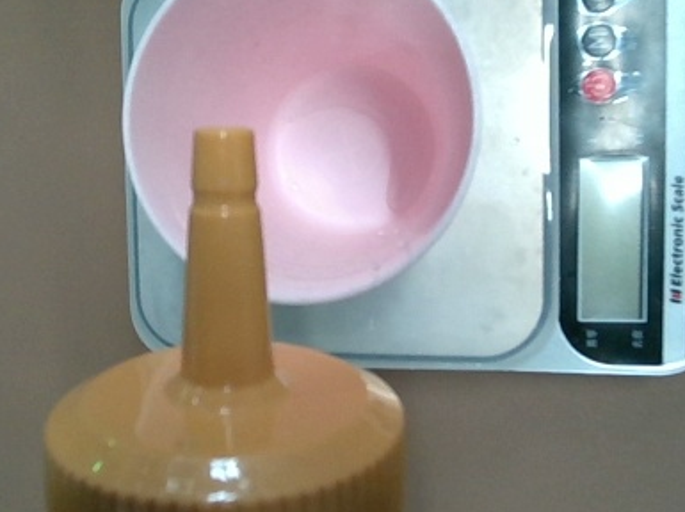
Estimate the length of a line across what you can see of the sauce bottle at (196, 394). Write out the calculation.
Real size ≈ 4.9 cm
Opposite edges: (68, 394), (395, 394)
Apparent size = 395 - 68 = 327 px
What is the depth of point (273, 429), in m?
0.088
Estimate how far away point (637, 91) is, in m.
0.221
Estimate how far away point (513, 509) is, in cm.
25.8
